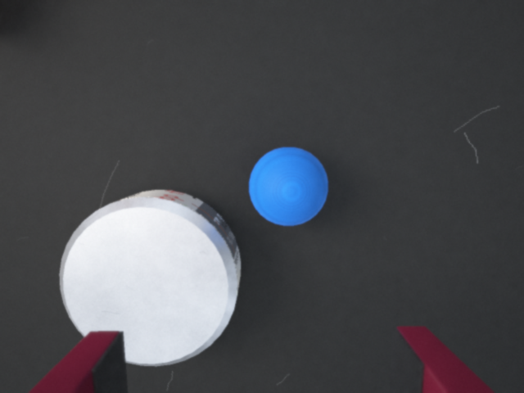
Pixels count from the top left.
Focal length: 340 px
Tell me whether the can @ (x=153, y=275) sits left of the fingers. (Y/N)
Answer:
Y
Do I correct left or right to get aligned with the ball @ (x=288, y=186)?
Answer:
Right
how much the gripper must go left-right, up-down and front-back for touching the spot at (x=192, y=53)? Roughly is fine. Don't use digits.
Answer:
Left: three centimetres; up: eleven centimetres; forward: nine centimetres
In order to align with the spot at (x=314, y=187), should the arm translate left or right?
Answer:
Right
